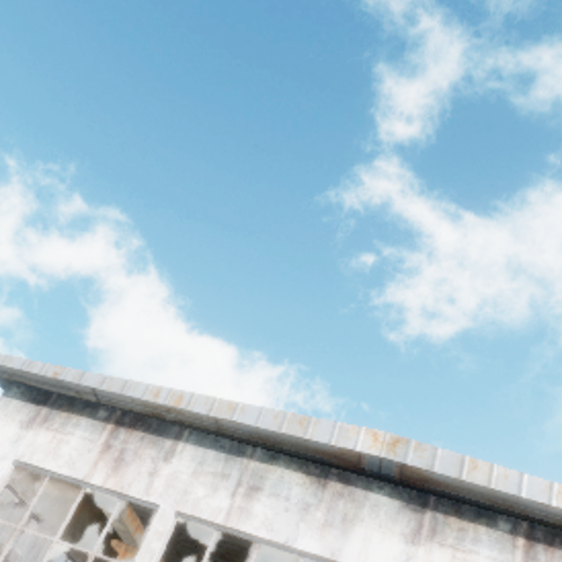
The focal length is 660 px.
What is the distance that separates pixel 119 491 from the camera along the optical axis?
13.6 meters

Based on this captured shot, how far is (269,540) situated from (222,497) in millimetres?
1361

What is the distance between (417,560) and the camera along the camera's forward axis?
12291mm

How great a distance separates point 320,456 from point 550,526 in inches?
185

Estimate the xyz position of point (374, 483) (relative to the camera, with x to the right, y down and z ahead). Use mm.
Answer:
(1907, 4273, 13442)

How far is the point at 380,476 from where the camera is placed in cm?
1374

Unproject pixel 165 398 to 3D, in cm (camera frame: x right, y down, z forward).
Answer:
(-264, 273, 1447)

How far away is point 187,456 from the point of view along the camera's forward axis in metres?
14.1

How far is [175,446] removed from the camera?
1433 centimetres

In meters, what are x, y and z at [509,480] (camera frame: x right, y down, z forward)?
(4.39, 3.94, 12.65)

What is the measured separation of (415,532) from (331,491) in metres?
1.83

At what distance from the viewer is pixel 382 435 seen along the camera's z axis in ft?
44.3

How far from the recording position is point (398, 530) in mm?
12720

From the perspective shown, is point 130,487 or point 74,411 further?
point 74,411

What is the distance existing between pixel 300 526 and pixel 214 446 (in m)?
2.65

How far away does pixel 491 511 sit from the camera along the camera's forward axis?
1288cm

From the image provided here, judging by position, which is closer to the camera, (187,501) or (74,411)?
(187,501)

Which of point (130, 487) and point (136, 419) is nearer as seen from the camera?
point (130, 487)

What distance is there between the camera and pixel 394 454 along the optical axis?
43.3 feet

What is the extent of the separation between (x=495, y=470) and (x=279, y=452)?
4.47 metres

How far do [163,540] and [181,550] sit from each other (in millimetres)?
10018
